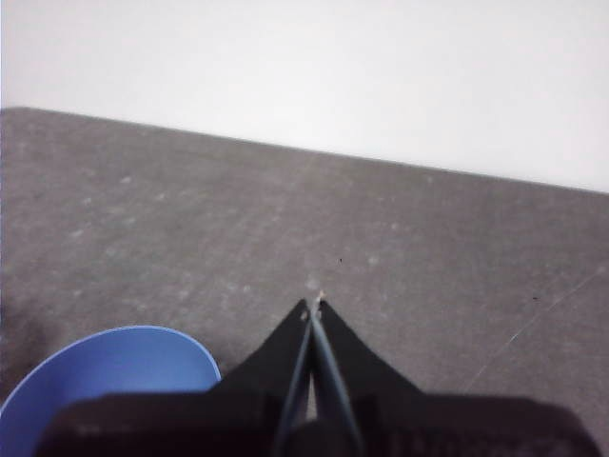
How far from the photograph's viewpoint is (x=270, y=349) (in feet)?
0.314

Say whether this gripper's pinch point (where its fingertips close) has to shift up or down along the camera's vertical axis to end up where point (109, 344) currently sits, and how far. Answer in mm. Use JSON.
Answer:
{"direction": "down", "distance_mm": 69}

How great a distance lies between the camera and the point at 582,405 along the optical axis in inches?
15.13

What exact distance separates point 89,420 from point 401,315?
0.438 m

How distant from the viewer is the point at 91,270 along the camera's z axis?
1.675ft

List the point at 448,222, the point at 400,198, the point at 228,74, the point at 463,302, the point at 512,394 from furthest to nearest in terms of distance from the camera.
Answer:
the point at 228,74 > the point at 400,198 > the point at 448,222 > the point at 463,302 > the point at 512,394

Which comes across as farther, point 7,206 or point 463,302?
point 7,206

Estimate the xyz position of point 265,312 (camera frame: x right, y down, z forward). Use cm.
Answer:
(-5.0, 9.3, 46.5)

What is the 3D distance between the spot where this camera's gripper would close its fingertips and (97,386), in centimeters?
30.1

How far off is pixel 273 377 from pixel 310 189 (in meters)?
0.599

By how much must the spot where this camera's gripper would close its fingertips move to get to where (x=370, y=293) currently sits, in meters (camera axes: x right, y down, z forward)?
(0.067, 0.051, 0.359)

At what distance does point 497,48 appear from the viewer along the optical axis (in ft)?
2.072

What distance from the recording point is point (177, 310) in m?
0.463

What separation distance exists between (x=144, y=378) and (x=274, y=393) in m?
0.336

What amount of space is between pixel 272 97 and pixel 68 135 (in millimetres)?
395

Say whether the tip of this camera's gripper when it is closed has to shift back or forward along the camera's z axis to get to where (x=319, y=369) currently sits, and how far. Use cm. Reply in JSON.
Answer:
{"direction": "back", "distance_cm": 2.8}

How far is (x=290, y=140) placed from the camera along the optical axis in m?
0.804

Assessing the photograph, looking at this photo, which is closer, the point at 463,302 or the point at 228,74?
the point at 463,302

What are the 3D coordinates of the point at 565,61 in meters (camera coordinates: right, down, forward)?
(0.364, -0.238, 0.618)

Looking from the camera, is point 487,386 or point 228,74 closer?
point 487,386

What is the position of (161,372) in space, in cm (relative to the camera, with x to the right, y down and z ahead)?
(-12.8, 12.4, 36.6)

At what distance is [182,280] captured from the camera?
503mm

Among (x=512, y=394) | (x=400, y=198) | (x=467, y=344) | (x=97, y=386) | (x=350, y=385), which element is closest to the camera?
(x=350, y=385)

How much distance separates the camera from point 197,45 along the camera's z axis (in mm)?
751

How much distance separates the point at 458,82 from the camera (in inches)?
26.45

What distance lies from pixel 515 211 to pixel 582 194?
14.3 centimetres

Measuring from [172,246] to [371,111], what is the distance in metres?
0.401
